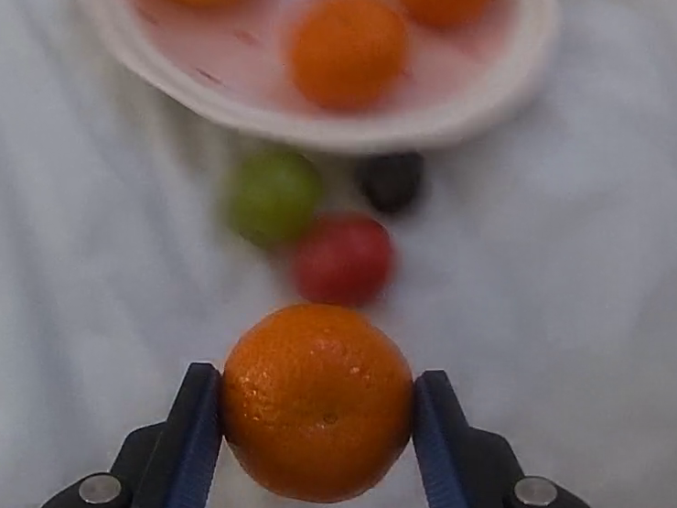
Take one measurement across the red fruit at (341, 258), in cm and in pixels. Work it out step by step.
Real span ~ 3.2 cm
Opposite edges: (293, 253), (394, 264)
Span in pixels = sqrt((394 - 293)**2 + (264 - 253)**2) = 102 px
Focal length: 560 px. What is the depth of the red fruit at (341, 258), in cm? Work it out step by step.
Depth = focal length * real span / span in pixels = 560 * 3.2 / 102 = 17.6 cm
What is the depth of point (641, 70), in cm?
22.8
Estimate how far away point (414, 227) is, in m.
0.195
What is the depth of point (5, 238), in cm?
16.3
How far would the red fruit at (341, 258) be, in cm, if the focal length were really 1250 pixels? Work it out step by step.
Depth = focal length * real span / span in pixels = 1250 * 3.2 / 102 = 39.2 cm
